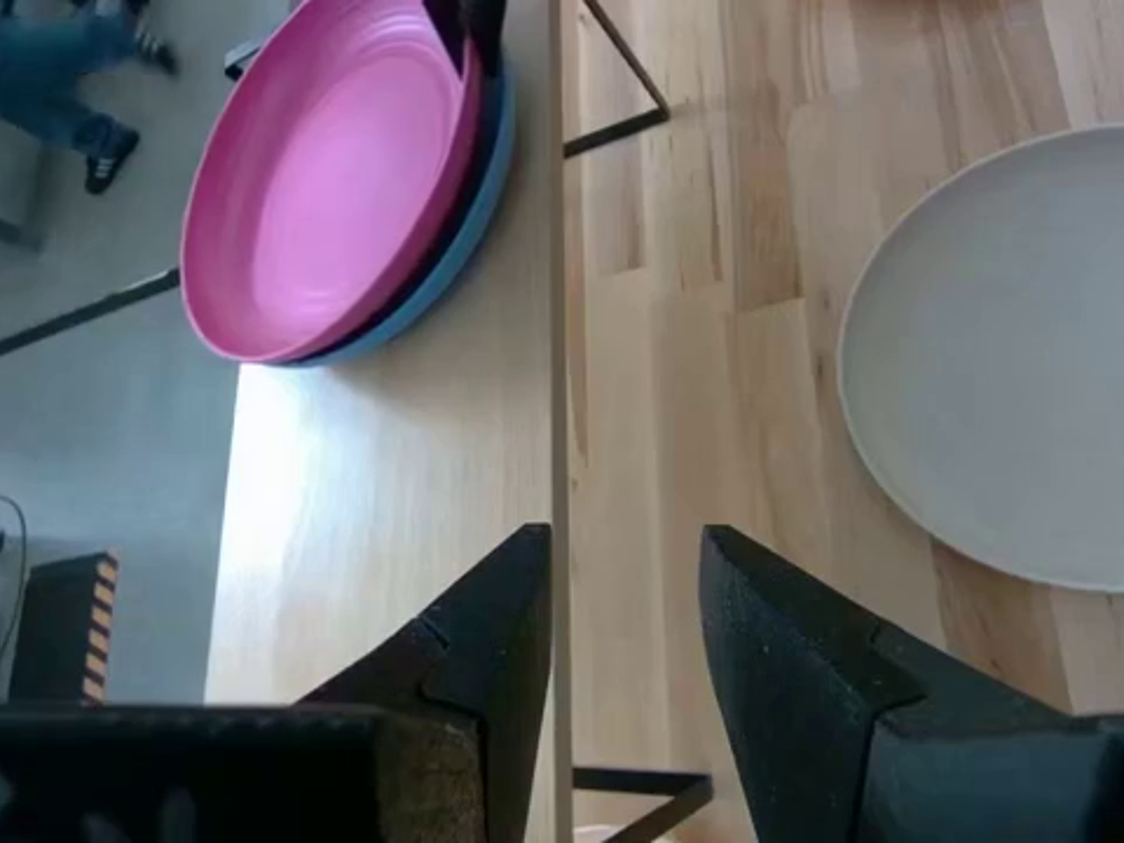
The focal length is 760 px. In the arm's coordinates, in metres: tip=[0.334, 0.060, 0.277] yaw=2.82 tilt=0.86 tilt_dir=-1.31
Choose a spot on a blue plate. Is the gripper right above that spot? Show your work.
Blue plate: pixel (474, 197)
Going straight down, the gripper lands at: (937, 647)
Error right in the image ~ -0.120 m
Error up in the image ~ 0.171 m
Image right, in the arm's axes = (cos(yaw), sin(yaw)) = (cos(2.82), sin(2.82)) = (-0.949, 0.316)
Image up, in the arm's axes = (-sin(yaw), cos(yaw)) = (-0.316, -0.949)
Move = error right * image right + error up * image up = -0.120 * (-0.949, 0.316) + 0.171 * (-0.316, -0.949) = (0.060, -0.200) m
Target = tip + move = (0.334, 0.060) + (0.060, -0.200) = (0.394, -0.140) m
Distance to move = sqrt(0.060**2 + (-0.200)**2) = 0.209 m
Lined up (within 0.02 m)? 0.209 >= 0.02, so no
